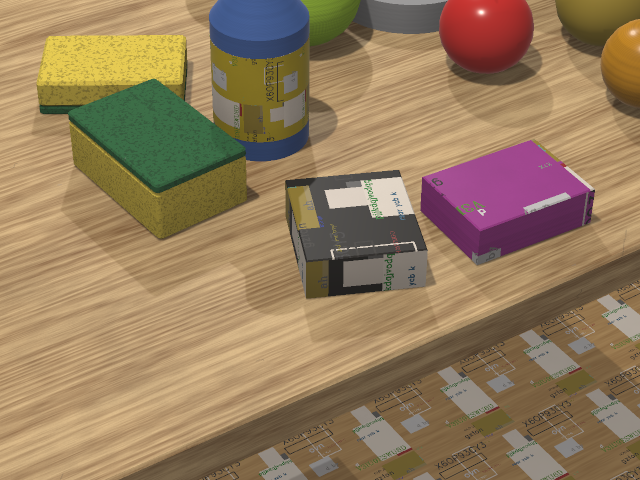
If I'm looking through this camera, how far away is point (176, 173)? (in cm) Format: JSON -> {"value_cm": 92.0}
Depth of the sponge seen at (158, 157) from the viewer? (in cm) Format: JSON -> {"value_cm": 93.3}
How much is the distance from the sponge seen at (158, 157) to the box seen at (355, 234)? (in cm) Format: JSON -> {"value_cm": 13.2}
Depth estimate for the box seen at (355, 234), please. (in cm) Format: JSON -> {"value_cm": 89.5}
